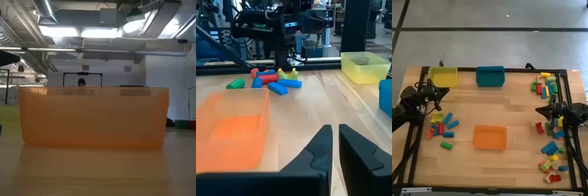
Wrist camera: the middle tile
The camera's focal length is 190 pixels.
I need to move sideways to line up with the orange bin @ <223, 130>, and the move is 0.205 m to the left.
